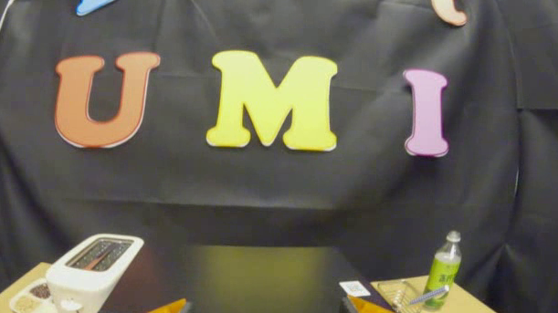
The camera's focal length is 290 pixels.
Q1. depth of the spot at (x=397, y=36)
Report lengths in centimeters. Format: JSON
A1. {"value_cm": 82.7}

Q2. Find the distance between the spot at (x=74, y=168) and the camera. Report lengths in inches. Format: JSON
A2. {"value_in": 25.1}

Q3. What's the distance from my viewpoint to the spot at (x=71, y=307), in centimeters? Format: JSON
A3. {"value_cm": 27.2}

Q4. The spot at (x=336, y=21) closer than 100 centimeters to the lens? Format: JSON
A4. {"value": true}

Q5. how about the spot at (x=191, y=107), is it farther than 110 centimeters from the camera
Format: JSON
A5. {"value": false}

